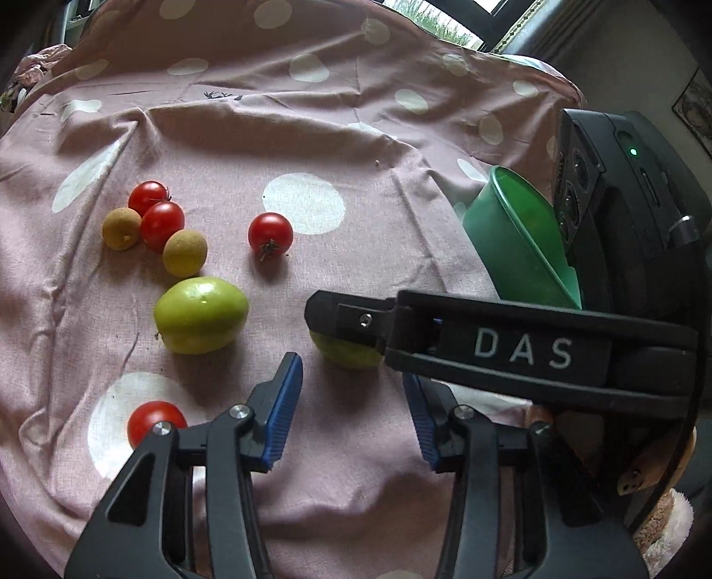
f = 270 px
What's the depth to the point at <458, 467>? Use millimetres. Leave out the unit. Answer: 62
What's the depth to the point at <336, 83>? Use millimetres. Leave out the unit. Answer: 333
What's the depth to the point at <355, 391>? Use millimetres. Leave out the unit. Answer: 141
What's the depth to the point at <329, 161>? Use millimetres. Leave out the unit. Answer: 233
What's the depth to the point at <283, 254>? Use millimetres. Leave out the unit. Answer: 169
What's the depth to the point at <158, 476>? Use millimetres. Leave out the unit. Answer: 42
